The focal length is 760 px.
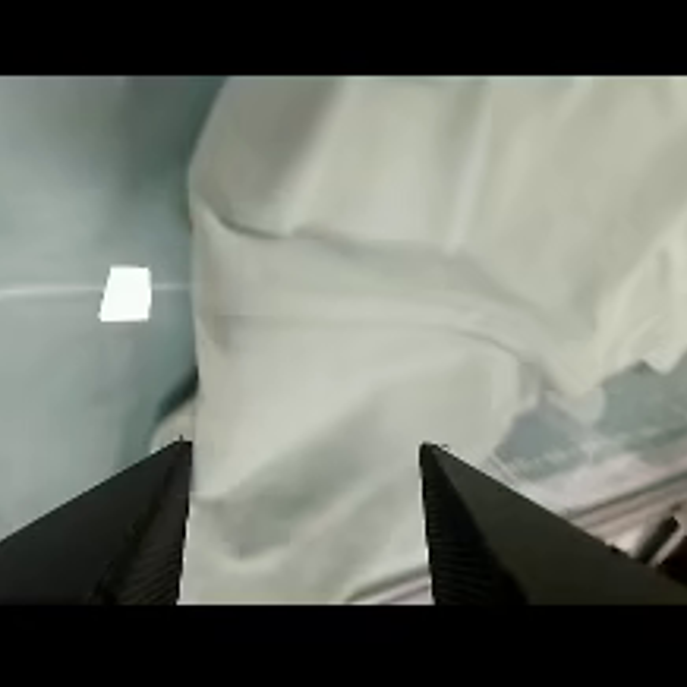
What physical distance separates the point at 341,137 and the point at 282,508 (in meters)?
0.16

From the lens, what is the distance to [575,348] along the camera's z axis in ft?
1.20

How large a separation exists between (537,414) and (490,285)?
4.59 inches

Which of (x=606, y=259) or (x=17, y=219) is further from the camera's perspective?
(x=606, y=259)

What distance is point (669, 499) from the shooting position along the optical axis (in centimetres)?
60.9

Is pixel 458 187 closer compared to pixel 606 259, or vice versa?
pixel 458 187

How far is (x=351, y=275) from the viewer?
0.24 m

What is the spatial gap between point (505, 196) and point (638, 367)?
199 mm

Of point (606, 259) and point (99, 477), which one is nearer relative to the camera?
point (99, 477)

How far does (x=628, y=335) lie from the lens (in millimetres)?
391

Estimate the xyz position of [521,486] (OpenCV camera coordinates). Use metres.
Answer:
(0.100, 0.081, 0.430)

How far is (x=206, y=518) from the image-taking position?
0.911ft

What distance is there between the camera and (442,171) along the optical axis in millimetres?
242

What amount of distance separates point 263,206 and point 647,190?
0.607 feet

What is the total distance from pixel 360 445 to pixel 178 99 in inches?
6.78

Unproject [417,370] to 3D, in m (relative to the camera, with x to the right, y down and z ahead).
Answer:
(0.029, 0.011, 0.299)

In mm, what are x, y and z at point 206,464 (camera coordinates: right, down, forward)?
(-47, 42, 257)

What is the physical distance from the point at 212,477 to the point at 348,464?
0.07 m

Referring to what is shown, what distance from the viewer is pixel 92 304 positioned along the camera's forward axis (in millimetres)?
193

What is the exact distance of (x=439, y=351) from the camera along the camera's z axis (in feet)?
0.98

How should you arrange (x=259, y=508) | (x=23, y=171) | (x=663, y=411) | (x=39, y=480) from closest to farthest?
1. (x=23, y=171)
2. (x=39, y=480)
3. (x=259, y=508)
4. (x=663, y=411)

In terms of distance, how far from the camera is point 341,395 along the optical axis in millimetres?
279

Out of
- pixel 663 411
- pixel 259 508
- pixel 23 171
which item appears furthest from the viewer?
pixel 663 411
